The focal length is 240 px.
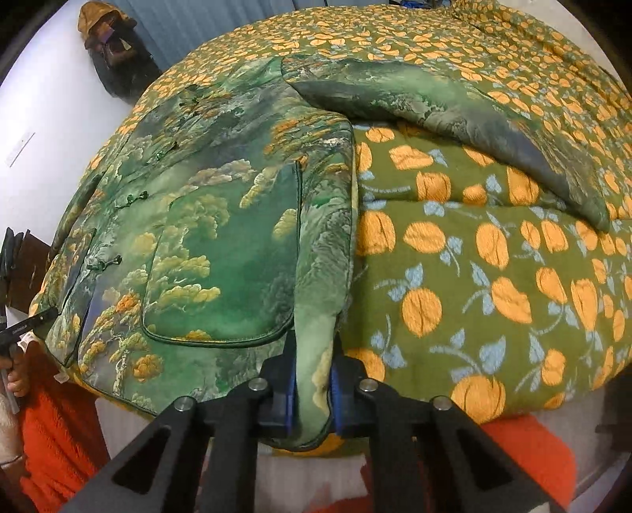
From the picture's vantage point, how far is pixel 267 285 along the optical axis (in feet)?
0.454

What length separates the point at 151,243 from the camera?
0.184m

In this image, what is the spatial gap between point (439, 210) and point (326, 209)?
0.304 feet

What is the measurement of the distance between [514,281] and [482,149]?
0.132 metres

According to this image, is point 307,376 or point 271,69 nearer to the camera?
point 307,376

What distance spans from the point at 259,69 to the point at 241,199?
0.337m

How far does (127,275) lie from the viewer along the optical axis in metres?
0.176

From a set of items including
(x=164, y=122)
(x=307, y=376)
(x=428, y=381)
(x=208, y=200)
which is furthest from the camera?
(x=164, y=122)

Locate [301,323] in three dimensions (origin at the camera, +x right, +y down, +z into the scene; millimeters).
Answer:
(-4, 23, 105)

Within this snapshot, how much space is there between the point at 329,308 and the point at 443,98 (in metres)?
0.243

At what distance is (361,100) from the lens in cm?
20.1

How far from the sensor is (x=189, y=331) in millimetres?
136

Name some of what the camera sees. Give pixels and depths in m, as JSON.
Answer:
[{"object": "orange-flowered quilt", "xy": [494, 276], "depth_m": 0.135}]

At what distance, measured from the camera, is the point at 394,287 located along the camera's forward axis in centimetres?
14.2

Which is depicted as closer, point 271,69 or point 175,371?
point 175,371

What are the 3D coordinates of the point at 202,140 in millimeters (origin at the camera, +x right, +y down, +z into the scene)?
(-135, -162, 247)

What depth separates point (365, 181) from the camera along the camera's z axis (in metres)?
0.188

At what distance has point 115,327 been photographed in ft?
0.493
